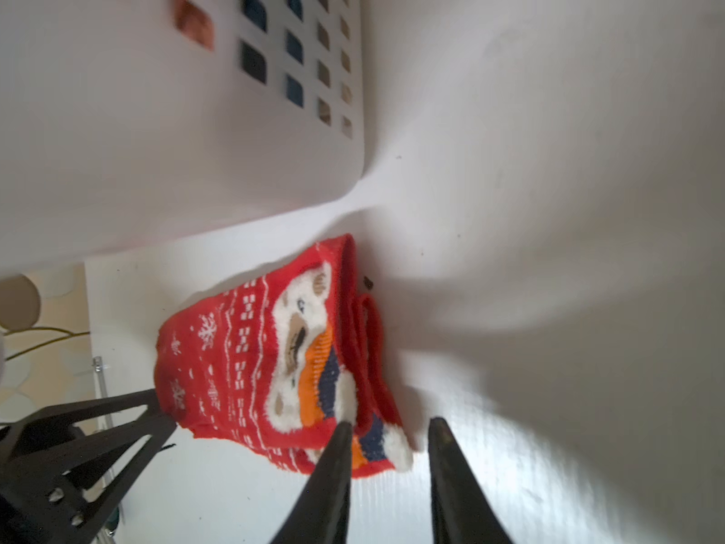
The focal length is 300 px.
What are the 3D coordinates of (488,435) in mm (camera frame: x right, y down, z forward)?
(43, 51, 100)

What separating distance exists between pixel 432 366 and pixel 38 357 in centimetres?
78.8

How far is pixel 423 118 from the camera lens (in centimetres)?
10.3

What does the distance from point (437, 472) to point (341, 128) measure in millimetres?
99

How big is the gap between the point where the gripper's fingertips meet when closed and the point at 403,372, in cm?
2.9

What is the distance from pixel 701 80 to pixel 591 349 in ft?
0.208

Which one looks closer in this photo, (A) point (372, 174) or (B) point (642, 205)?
(B) point (642, 205)

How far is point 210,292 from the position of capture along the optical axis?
0.214m

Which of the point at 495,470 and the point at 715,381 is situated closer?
the point at 715,381

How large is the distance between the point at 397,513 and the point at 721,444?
10.8cm

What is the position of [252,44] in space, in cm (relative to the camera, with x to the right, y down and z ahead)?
(-2.3, -4.5, 6.6)

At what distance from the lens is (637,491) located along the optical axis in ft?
0.249

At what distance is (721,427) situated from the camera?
66mm

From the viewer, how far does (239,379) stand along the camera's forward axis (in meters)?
0.180

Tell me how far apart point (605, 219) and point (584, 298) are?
0.066 feet

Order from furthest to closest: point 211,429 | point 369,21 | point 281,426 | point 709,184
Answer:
point 211,429 > point 281,426 > point 369,21 > point 709,184

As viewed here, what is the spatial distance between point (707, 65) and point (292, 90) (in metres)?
0.095

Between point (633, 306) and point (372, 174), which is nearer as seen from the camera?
point (633, 306)

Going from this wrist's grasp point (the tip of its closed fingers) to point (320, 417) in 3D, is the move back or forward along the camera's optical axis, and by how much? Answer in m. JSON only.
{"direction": "forward", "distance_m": 0.029}

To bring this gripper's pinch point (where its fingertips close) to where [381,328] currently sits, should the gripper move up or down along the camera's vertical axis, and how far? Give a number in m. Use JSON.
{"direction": "up", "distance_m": 0.028}

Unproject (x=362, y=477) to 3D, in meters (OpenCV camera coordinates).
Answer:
(0.001, 0.078, 0.126)

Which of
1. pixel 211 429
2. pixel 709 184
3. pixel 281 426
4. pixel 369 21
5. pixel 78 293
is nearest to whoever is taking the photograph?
pixel 709 184

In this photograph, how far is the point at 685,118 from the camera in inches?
2.54

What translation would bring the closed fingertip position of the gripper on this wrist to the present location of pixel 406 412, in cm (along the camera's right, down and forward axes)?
(1.2, 0.2, 2.5)

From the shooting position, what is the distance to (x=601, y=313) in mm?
78

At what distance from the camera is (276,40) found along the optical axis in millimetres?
72

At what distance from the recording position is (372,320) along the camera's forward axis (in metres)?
0.124
